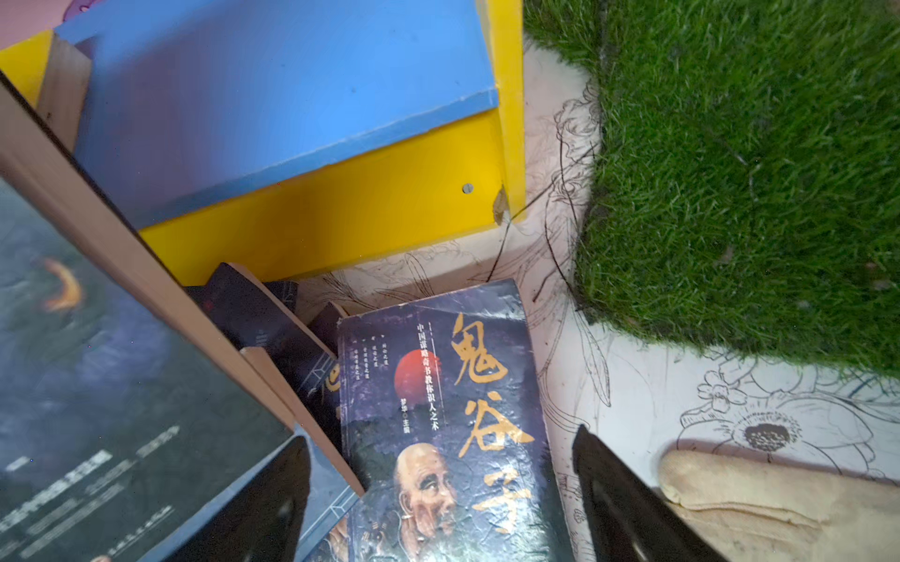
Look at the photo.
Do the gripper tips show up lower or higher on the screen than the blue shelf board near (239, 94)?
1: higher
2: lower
2

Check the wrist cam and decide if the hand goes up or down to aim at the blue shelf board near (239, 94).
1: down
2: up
2

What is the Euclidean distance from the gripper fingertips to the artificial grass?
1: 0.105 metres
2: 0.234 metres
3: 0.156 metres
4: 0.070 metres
2

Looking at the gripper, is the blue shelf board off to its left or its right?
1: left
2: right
1

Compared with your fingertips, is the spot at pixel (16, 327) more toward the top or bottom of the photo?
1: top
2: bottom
1

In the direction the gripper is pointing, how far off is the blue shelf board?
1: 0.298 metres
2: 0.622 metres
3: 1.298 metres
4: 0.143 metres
4

